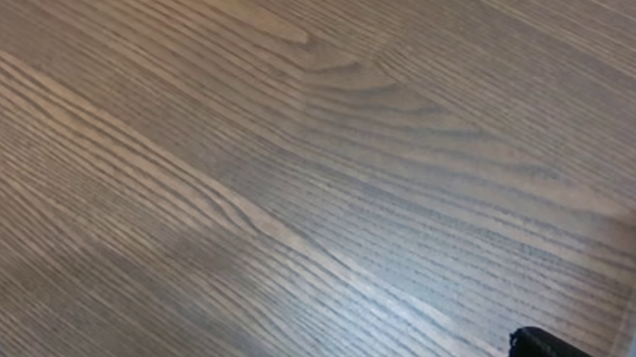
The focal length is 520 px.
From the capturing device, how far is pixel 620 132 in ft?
1.21

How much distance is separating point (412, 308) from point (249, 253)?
0.336 feet

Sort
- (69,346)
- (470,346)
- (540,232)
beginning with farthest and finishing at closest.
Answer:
(540,232) → (470,346) → (69,346)

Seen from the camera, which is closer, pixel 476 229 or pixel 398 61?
pixel 476 229

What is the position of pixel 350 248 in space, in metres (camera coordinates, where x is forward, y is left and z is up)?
(0.325, -0.018, -0.043)

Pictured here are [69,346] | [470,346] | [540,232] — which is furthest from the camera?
[540,232]

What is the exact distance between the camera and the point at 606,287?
13.34 inches

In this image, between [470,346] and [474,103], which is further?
[474,103]

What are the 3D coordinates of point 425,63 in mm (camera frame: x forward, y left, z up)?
(365, -72, 79)

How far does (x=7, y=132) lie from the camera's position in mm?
316

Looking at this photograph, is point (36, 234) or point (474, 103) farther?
point (474, 103)

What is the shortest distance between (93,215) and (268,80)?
14.3 centimetres

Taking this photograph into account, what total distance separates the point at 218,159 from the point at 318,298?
0.11 meters

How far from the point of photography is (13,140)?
31.5 centimetres

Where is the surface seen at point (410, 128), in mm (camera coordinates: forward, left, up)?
(350, -60, 33)

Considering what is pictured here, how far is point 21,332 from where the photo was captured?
28.8 cm

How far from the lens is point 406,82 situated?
0.36 m

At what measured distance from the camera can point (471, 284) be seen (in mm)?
329

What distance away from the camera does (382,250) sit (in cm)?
32.7

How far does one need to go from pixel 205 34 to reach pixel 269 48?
4.6 cm

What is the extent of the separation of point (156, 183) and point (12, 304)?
0.364 feet

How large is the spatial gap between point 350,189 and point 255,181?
60 millimetres

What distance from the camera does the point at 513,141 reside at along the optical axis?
357 millimetres
